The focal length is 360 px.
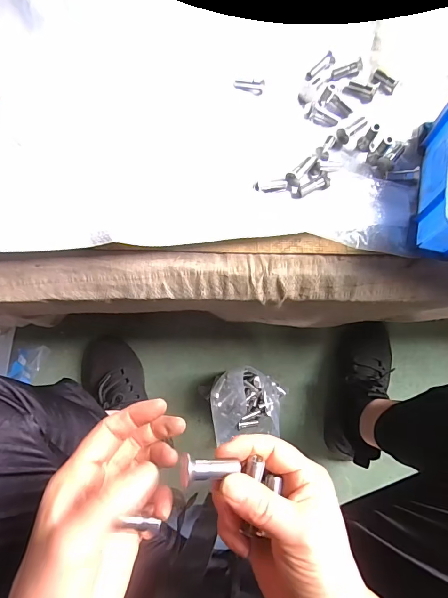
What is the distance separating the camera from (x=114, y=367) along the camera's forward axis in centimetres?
61.9

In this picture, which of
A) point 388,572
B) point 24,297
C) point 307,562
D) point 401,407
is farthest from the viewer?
point 401,407

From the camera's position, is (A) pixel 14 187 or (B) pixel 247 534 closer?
(B) pixel 247 534

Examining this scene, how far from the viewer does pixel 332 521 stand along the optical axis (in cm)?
22.0

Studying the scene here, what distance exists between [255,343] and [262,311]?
10.9 centimetres

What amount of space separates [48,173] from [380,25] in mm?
430

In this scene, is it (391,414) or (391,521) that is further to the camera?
(391,414)

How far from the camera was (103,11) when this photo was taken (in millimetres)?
422

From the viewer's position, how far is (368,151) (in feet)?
1.351

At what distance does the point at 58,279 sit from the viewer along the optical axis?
0.395 m

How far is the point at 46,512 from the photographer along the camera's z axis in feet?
0.647

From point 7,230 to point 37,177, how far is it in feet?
0.203

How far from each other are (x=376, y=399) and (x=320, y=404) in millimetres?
133

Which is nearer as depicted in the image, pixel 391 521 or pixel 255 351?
pixel 391 521

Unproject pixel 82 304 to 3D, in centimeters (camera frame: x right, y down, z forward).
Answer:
(-22.7, 0.9, 57.7)

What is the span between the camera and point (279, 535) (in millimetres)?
201

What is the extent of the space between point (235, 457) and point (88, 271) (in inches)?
10.35

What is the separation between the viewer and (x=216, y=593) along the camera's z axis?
0.290 metres

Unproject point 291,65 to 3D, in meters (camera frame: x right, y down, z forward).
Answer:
(0.081, -0.281, 0.433)

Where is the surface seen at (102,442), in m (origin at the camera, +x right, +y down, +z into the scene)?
(-0.077, 0.091, 0.229)

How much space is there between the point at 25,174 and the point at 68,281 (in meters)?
0.115

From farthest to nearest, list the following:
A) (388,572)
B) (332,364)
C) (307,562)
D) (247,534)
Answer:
(332,364)
(388,572)
(247,534)
(307,562)

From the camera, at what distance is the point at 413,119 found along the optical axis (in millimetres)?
414
